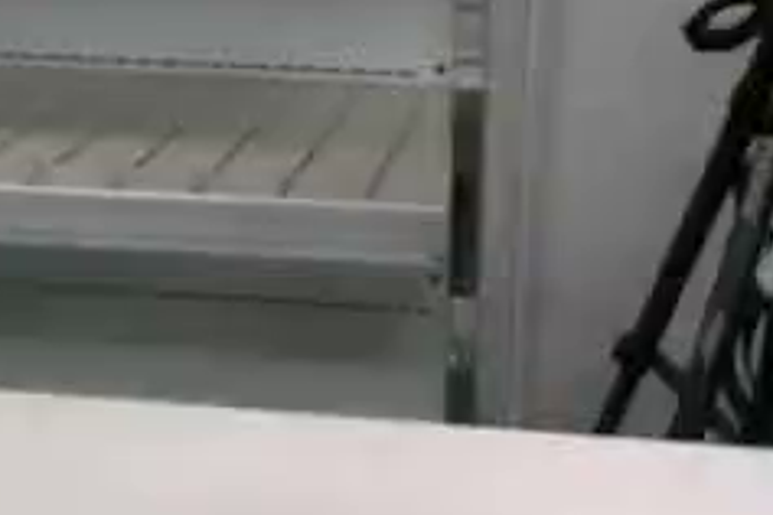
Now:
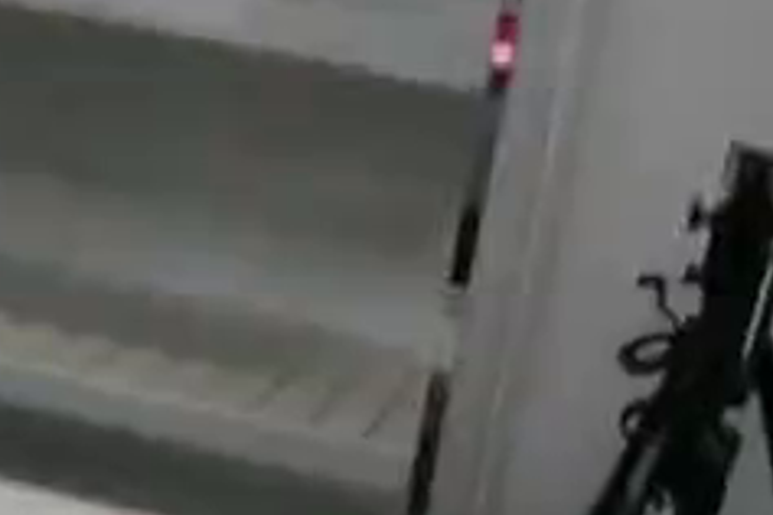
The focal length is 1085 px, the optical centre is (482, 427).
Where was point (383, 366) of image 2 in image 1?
[375, 102]
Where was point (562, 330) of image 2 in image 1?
[596, 19]
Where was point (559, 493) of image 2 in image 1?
[621, 233]
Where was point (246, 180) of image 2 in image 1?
out of view
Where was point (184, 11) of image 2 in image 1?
out of view
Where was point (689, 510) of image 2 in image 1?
out of view
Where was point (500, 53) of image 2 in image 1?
out of view
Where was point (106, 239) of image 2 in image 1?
out of view
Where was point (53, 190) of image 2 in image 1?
out of view
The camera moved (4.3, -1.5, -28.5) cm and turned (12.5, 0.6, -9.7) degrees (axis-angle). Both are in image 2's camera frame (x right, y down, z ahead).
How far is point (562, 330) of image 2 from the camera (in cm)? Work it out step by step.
In image 1: (596, 19)
Lens distortion: small
Corrected for the turn = (596, 19) rotated by (-12.5, -0.6, 9.7) degrees = (623, 294)
Disparity in x = 623 - 562 = 61 px
Pixels from centre = 623 - 482 = 141 px
Depth = (focal length * move right - pixels from centre * move ahead) / disparity = (1085 * 4.3 - 141 * (-28.5)) / 61 = (4665.5 - (-4018.5)) / 61 = 8684 / 61 = 142.4 cm
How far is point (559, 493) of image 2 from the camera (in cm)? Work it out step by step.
In image 1: (621, 233)
Lens distortion: small
Corrected for the turn = (621, 233) rotated by (-12.5, -0.6, 9.7) degrees = (618, 496)
Disparity in x = 618 - 559 = 59 px
Pixels from centre = 618 - 482 = 136 px
Depth = (focal length * move right - pixels from centre * move ahead) / disparity = (1085 * 4.3 - 136 * (-28.5)) / 59 = (4665.5 - (-3876)) / 59 = 8541.5 / 59 = 144.8 cm
